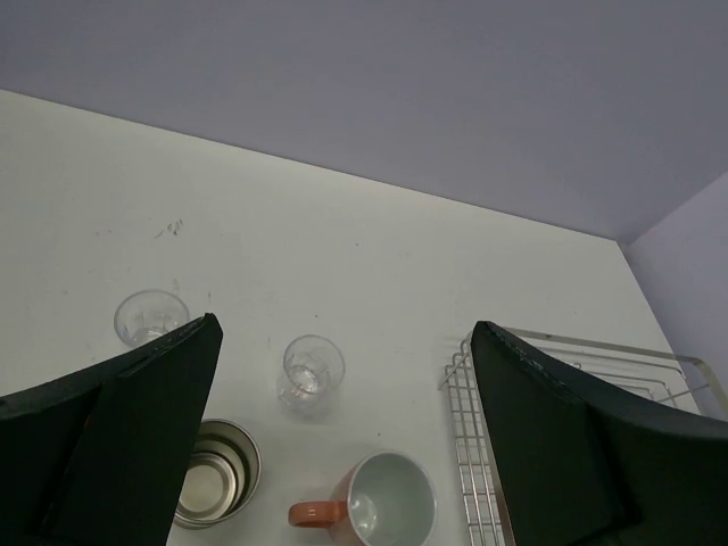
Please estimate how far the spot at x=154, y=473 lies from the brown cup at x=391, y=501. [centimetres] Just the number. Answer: 37
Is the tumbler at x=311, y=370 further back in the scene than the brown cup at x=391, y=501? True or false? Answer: True
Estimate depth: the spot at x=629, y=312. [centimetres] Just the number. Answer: 81
